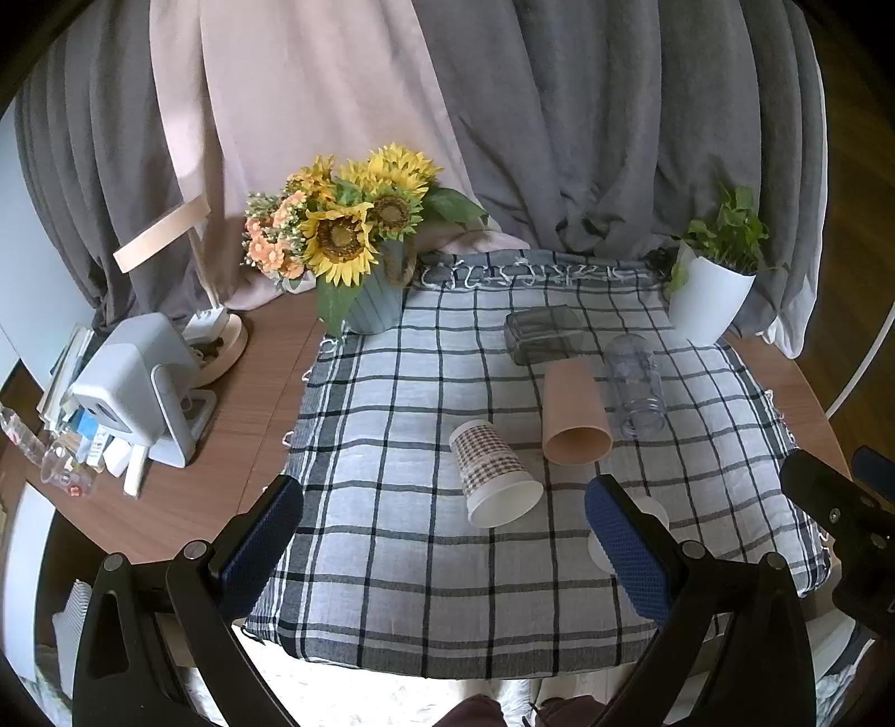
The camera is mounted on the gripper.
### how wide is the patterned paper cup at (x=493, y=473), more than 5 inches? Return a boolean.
False

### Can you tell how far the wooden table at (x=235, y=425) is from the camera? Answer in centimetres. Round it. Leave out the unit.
44

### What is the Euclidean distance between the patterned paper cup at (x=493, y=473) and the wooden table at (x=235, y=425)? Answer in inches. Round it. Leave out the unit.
15

